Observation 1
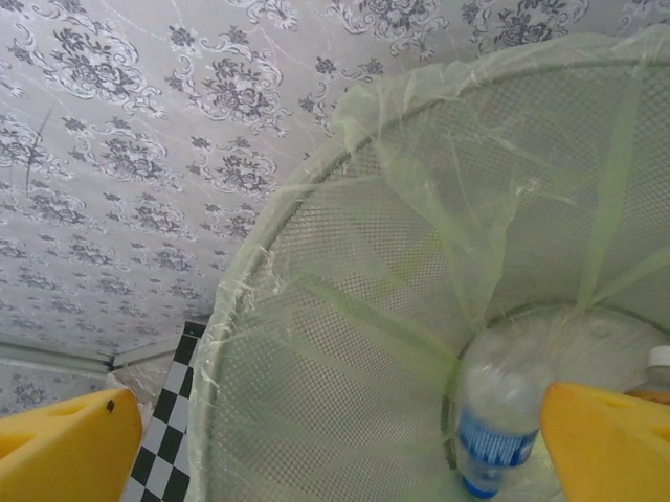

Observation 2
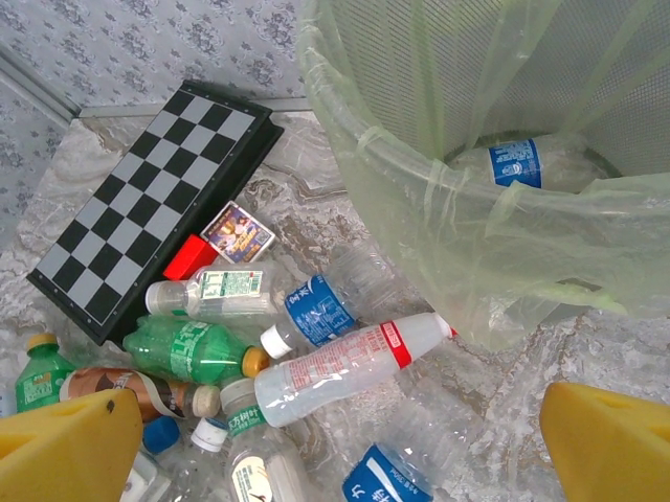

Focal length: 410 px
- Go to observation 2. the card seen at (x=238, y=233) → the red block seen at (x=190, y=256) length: 63 millimetres
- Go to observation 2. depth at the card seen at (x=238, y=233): 500 millimetres
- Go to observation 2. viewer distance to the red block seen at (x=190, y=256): 491 millimetres
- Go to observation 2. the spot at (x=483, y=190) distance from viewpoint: 143 millimetres
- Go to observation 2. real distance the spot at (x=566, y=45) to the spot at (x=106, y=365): 591 millimetres
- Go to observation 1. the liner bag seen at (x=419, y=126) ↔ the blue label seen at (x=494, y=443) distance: 282 millimetres
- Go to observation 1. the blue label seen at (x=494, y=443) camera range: 340 millimetres
